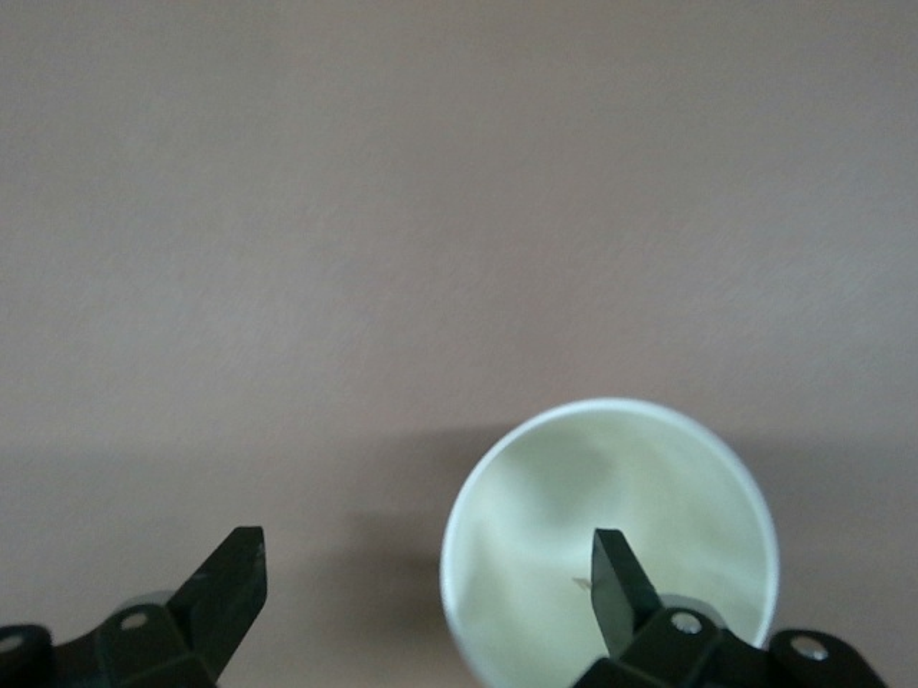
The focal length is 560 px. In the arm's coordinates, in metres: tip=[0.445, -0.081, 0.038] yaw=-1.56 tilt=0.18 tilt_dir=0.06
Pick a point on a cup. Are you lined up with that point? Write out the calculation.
Cup: at (633, 475)
Where the gripper would land: (438, 524)
Offset right in the picture ≈ 0.073 m
Offset up in the picture ≈ 0.018 m
Picture right, in the arm's axes = (cos(yaw), sin(yaw)) = (cos(-1.56), sin(-1.56)) = (0.011, -1.000)
Picture up, in the arm's axes = (-sin(yaw), cos(yaw)) = (1.000, 0.011)
Move = offset right × picture right + offset up × picture up = 0.073 × (0.011, -1.000) + 0.018 × (1.000, 0.011) = (0.019, -0.073) m
Target = tip + move = (0.445, -0.081) + (0.019, -0.073) = (0.464, -0.154) m
Distance to move = √(0.019² + (-0.073)²) = 0.075 m
Lined up (within 0.02 m)? 0.075 ≥ 0.02, so no
